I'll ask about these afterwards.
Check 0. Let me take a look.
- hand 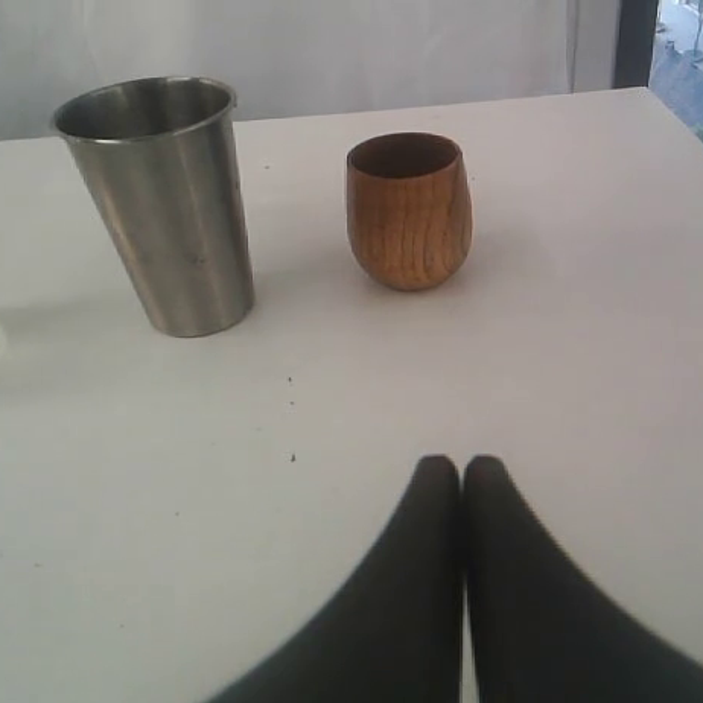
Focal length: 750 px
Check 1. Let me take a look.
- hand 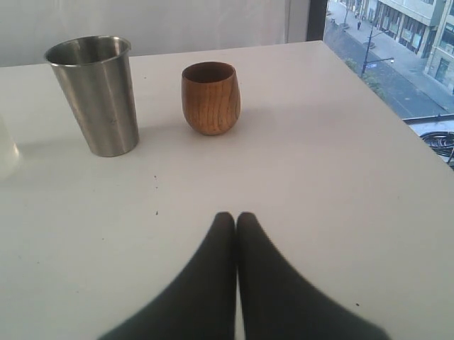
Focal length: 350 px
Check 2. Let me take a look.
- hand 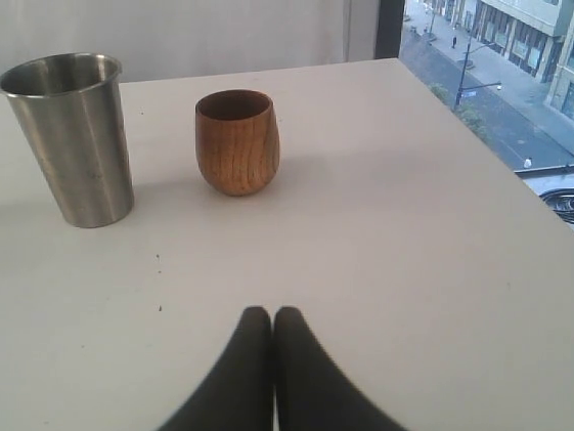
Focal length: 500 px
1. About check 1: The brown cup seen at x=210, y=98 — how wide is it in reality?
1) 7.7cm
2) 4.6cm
1
